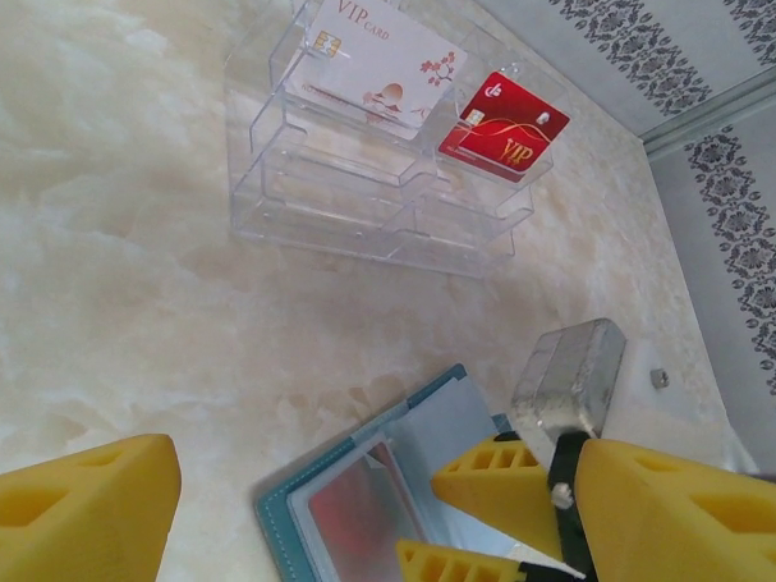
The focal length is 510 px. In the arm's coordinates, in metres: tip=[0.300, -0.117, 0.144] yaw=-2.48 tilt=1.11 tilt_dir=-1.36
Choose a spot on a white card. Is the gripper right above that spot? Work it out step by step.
White card: pixel (376, 58)
Going straight down, the gripper lands at: (136, 498)
Gap right in the picture ~ 0.040 m
Gap up in the picture ~ 0.190 m
Picture right, in the arm's axes = (cos(yaw), sin(yaw)) = (cos(-2.48), sin(-2.48)) = (-0.789, -0.614)
Picture up, in the arm's axes = (-sin(yaw), cos(yaw)) = (0.614, -0.789)
Move = gap right * picture right + gap up * picture up = 0.040 * (-0.789, -0.614) + 0.190 * (0.614, -0.789) = (0.085, -0.174) m
Goal = tip + move = (0.300, -0.117) + (0.085, -0.174) = (0.385, -0.291) m
Distance to move = sqrt(0.085**2 + (-0.174)**2) = 0.194 m
Lined up (within 0.02 m)? 0.194 >= 0.02, so no
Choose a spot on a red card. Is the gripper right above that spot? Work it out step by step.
Red card: pixel (504, 128)
Going straight down, the gripper lands at: (136, 498)
Gap right in the picture ~ 0.144 m
Gap up in the picture ~ 0.213 m
Picture right, in the arm's axes = (cos(yaw), sin(yaw)) = (cos(-2.48), sin(-2.48)) = (-0.789, -0.614)
Picture up, in the arm's axes = (-sin(yaw), cos(yaw)) = (0.614, -0.789)
Move = gap right * picture right + gap up * picture up = 0.144 * (-0.789, -0.614) + 0.213 * (0.614, -0.789) = (0.017, -0.256) m
Goal = tip + move = (0.300, -0.117) + (0.017, -0.256) = (0.317, -0.373) m
Distance to move = sqrt(0.017**2 + (-0.256)**2) = 0.257 m
Lined up (within 0.02 m)? 0.257 >= 0.02, so no
